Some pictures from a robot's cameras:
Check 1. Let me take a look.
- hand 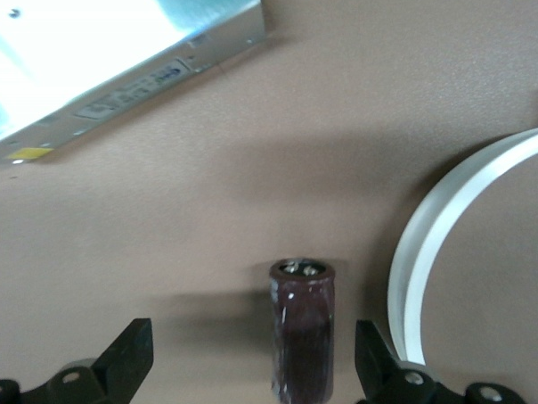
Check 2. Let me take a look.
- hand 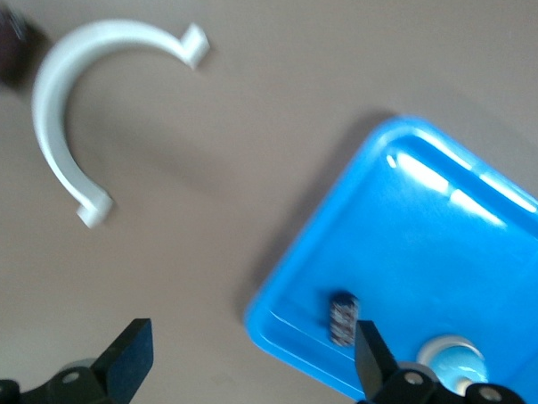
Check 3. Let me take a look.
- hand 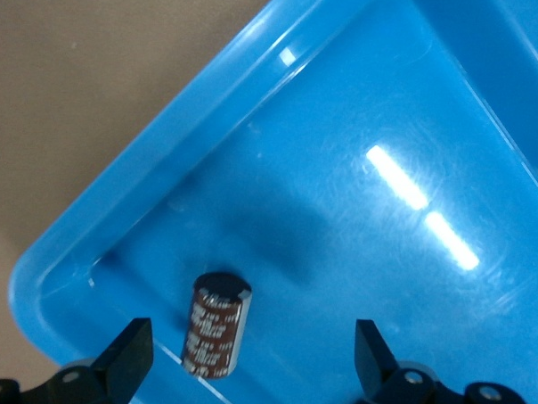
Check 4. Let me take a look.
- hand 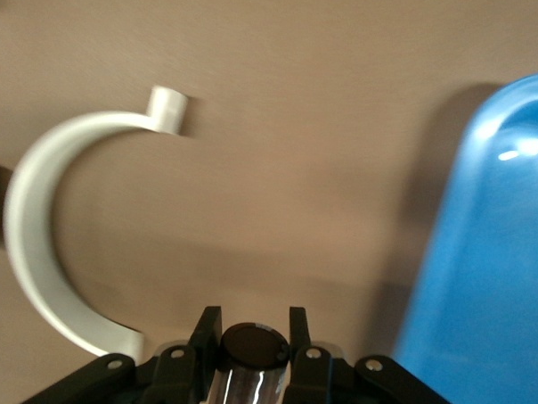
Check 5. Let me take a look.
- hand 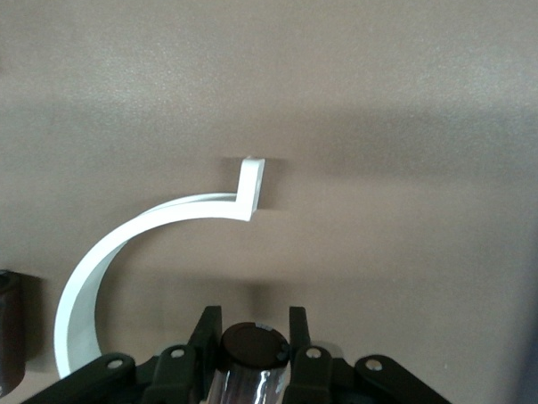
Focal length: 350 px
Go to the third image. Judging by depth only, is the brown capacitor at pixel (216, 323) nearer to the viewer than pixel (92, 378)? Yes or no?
no

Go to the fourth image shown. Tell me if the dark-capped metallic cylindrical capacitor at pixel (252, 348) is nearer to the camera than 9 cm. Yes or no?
no

